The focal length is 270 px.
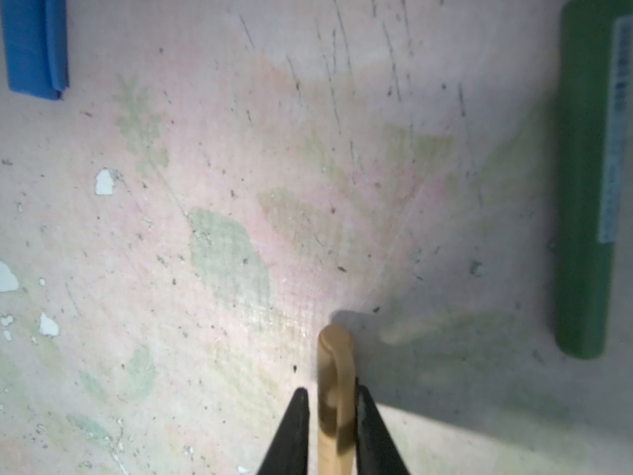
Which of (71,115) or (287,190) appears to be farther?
(71,115)

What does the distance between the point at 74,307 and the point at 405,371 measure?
0.163 metres

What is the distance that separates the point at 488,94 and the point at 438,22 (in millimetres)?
22

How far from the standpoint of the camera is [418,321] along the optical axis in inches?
3.40

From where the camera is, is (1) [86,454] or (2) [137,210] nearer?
(2) [137,210]

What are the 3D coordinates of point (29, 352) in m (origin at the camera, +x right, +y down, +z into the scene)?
(-0.169, 0.063, 0.162)

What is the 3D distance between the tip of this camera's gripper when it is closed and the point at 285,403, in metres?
0.027

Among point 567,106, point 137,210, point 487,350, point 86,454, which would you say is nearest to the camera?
point 567,106

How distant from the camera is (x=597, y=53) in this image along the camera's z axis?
55mm

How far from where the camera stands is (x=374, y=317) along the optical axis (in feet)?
0.299

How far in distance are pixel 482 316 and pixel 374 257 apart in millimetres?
37

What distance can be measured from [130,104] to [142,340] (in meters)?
0.097

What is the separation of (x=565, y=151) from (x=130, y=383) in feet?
0.641

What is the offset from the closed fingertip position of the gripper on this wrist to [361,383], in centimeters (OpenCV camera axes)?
(1.4, -0.3, 0.5)

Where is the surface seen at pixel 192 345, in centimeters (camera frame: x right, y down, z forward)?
(-5.5, 4.6, 12.1)

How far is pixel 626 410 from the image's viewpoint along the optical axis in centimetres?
7.2

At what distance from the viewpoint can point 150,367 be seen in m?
0.132

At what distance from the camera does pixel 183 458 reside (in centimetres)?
13.8

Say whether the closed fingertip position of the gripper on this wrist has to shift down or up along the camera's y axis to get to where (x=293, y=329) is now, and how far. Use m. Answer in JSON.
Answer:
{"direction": "up", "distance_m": 0.021}

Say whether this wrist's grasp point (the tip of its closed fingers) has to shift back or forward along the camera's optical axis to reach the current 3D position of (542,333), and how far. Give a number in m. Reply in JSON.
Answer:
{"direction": "back", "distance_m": 0.017}

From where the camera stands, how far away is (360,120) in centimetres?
8.1

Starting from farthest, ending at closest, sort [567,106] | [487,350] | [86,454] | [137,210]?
[86,454] → [137,210] → [487,350] → [567,106]

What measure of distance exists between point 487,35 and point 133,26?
0.113 meters

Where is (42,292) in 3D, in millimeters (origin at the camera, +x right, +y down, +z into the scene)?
(-145, 28, 147)

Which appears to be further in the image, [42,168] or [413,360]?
[42,168]

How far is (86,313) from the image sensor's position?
0.139 metres

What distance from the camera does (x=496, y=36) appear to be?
6.7 centimetres
